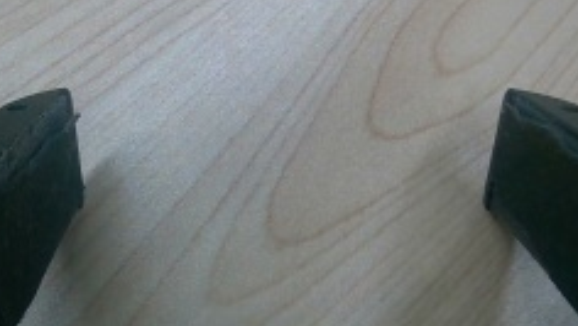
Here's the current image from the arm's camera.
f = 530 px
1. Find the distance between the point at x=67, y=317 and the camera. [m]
0.090 m
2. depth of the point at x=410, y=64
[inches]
4.6 in
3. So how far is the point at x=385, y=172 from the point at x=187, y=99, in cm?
4.2 cm
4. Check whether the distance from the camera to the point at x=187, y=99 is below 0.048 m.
no
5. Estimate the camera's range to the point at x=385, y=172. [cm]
10.6 cm
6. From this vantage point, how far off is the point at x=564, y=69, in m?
0.118 m
